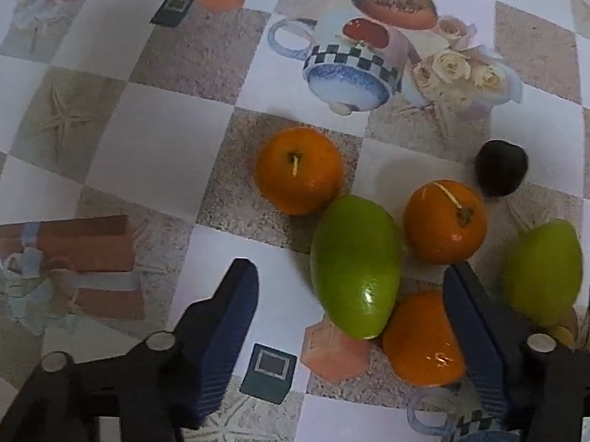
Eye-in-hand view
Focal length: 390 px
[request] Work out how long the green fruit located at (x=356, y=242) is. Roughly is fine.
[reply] 5 centimetres.
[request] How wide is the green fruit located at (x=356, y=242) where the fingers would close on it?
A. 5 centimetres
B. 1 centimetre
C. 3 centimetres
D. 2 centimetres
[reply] C. 3 centimetres
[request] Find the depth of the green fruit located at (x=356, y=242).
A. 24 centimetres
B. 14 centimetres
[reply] B. 14 centimetres
